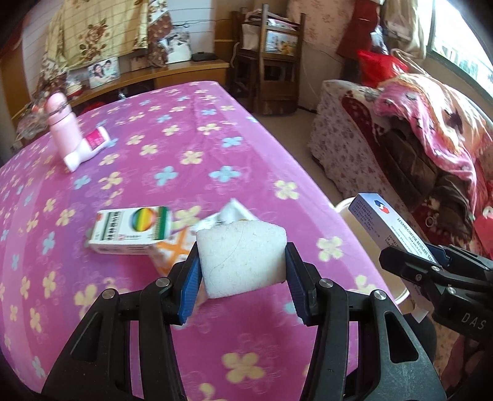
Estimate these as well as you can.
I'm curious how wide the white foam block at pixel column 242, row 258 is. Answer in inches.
My estimate is 1.9 inches.
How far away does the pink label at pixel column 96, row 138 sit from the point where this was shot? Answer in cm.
It's roughly 28.5 centimetres from the lens.
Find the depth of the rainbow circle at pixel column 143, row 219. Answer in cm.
The depth is 19.5 centimetres.
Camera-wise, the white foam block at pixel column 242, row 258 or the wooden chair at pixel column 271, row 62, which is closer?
The closer one is the white foam block.
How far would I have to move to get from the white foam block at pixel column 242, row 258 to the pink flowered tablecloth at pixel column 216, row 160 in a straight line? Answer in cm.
roughly 23.5 centimetres
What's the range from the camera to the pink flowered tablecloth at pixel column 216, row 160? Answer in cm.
Roughly 30.9 centimetres.
